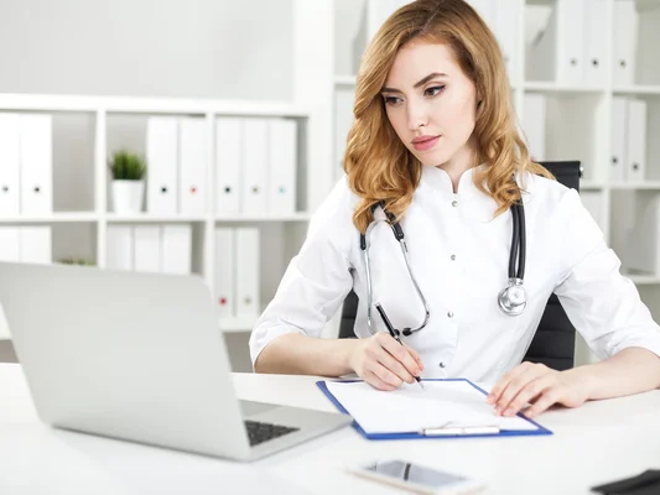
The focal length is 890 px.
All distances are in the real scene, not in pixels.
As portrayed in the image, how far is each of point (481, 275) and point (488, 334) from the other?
0.38ft

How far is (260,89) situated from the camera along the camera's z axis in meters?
3.48

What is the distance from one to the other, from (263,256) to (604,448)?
2517 mm

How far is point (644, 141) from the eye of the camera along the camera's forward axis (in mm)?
3486

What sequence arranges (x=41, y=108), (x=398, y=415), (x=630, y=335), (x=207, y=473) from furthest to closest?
(x=41, y=108) → (x=630, y=335) → (x=398, y=415) → (x=207, y=473)

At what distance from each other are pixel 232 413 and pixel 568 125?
2.83m

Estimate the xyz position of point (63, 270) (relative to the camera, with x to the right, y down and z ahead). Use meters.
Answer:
(-0.30, 0.03, 1.01)

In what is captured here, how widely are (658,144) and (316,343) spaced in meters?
2.45

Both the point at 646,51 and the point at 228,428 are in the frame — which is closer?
the point at 228,428

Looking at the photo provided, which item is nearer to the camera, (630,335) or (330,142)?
(630,335)

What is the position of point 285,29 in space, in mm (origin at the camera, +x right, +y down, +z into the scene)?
(-174, -853, 3491)

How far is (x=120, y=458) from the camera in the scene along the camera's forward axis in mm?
1002

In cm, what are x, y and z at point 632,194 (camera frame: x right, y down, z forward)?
(127, -22, 377)

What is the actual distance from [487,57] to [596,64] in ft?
5.91

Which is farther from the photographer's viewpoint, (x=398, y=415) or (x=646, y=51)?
(x=646, y=51)

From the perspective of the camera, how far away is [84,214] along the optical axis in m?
2.92

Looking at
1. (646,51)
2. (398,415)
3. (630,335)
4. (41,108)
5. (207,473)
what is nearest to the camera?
(207,473)

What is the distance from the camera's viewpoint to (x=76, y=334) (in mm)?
1025

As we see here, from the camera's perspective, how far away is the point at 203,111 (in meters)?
2.98

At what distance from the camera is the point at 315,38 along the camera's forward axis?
3162 mm

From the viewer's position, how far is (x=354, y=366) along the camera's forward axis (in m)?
1.39

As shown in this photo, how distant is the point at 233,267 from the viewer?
10.1 ft

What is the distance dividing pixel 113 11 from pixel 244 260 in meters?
1.07
